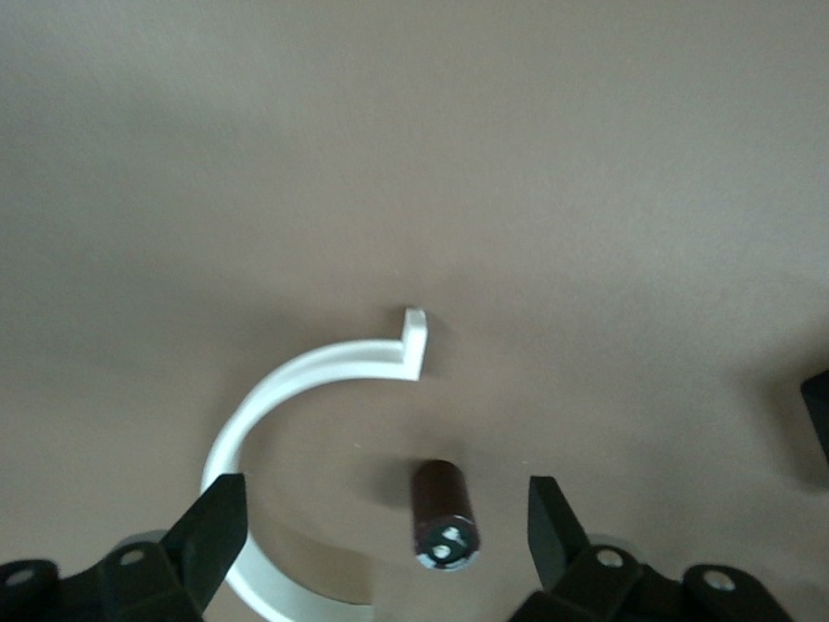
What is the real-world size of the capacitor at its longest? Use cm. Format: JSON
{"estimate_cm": 5.1}
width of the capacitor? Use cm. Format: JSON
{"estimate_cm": 2.7}
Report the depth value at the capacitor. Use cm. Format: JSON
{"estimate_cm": 21.7}
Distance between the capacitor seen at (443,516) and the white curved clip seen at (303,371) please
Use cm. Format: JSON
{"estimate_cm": 8.7}
